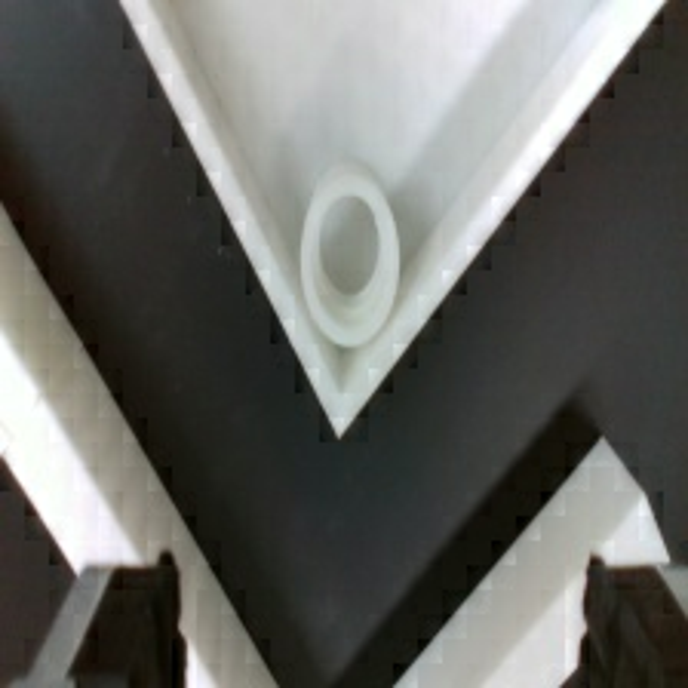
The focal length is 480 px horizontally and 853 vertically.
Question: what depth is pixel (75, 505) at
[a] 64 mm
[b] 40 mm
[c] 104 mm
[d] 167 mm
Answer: [d]

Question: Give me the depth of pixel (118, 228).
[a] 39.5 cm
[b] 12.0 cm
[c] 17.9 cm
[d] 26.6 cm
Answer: [c]

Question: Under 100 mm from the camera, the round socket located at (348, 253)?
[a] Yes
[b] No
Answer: [b]

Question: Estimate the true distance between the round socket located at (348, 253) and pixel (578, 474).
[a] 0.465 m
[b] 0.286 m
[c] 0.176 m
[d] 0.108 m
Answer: [d]

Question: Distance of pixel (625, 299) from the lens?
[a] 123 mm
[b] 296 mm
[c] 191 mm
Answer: [c]

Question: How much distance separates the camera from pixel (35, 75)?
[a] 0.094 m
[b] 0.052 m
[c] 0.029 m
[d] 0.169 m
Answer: [d]

